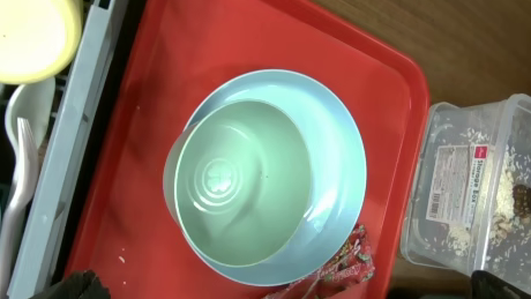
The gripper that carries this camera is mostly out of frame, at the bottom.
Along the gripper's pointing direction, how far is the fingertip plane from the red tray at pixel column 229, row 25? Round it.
26 centimeters
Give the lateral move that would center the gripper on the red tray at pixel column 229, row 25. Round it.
5 centimeters left
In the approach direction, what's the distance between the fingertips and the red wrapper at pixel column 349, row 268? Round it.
22 centimeters
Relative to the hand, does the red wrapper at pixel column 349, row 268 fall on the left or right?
right
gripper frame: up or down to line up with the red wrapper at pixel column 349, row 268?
down
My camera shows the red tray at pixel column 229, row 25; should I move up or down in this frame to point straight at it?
up
